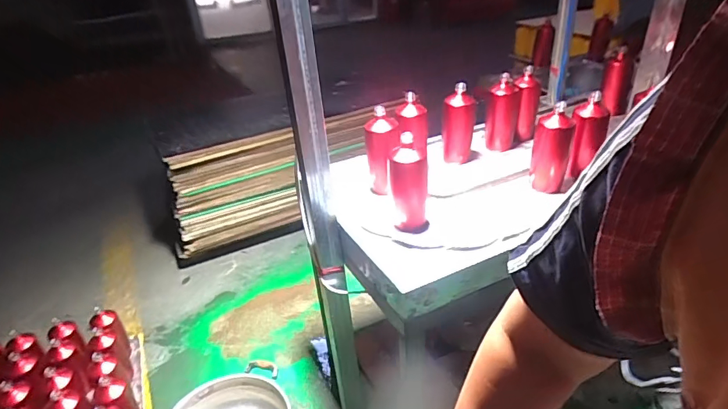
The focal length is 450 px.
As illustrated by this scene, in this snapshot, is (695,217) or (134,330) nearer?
(695,217)

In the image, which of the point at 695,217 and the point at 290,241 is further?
the point at 290,241

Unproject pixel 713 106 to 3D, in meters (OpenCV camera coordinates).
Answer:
(0.130, -0.036, 0.169)

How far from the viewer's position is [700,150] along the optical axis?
17.3 cm

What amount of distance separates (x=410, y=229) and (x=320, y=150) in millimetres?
247

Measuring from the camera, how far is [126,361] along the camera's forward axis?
1350mm

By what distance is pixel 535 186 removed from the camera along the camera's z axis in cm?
104.9

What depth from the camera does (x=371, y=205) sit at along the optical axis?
1092 mm

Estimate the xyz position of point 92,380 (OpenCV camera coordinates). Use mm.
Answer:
(-757, 491, 1266)

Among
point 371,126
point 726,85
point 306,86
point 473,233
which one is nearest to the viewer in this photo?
point 726,85

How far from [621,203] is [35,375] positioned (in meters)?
1.512

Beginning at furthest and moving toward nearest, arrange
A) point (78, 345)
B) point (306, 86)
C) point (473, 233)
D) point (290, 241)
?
point (290, 241), point (78, 345), point (473, 233), point (306, 86)

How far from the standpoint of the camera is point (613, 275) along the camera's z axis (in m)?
0.222

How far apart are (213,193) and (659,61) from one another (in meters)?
1.576

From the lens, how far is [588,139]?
1.013m

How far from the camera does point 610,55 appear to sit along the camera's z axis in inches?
78.85

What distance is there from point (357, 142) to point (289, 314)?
2.687ft

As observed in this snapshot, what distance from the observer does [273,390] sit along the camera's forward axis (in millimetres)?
1220

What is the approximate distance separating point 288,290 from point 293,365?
38.1cm

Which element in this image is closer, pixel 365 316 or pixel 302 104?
pixel 302 104

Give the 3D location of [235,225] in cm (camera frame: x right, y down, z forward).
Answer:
(-55.2, 9.1, 194.4)

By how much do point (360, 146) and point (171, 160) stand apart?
0.822 metres

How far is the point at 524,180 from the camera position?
1088 millimetres
